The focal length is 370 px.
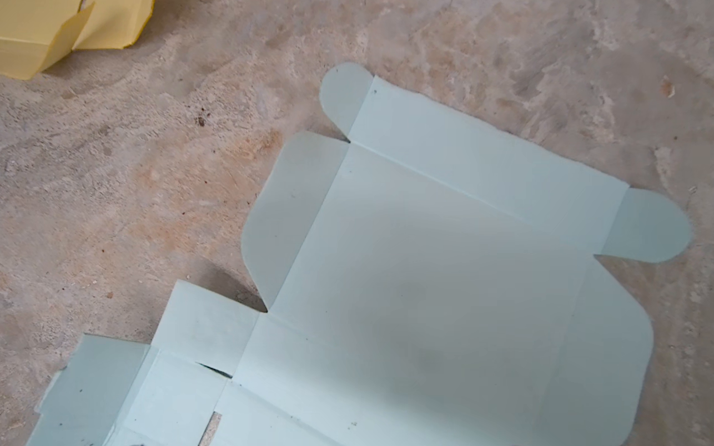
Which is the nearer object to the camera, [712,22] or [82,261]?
[82,261]

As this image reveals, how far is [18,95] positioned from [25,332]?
14.1cm

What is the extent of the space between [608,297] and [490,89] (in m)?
0.122

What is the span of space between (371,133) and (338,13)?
0.076 meters

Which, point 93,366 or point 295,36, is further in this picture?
point 295,36

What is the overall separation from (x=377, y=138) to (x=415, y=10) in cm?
7.9

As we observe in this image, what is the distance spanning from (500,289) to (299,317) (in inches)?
4.27

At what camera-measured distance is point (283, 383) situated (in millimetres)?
191

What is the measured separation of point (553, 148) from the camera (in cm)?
22.4

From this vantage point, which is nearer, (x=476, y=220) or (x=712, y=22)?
(x=476, y=220)

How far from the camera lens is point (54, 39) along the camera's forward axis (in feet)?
0.691

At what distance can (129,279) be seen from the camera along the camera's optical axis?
7.91 inches

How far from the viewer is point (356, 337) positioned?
7.76 inches

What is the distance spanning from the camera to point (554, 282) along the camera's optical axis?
20.8cm

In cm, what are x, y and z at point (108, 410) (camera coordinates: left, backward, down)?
(12.6, -17.1, 8.9)

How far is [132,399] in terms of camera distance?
18.1cm

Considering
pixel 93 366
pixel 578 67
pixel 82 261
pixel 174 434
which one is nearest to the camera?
pixel 93 366

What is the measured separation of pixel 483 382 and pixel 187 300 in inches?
6.19

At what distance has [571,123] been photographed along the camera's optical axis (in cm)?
22.7

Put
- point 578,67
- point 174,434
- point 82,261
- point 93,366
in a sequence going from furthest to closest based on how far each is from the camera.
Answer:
point 578,67, point 82,261, point 174,434, point 93,366

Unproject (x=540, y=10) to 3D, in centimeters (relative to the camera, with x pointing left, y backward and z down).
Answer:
(-10.4, -24.2, -11.4)

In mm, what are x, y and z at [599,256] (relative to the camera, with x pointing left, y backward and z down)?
(-126, -211, 18)

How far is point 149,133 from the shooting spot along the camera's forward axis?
0.722 ft
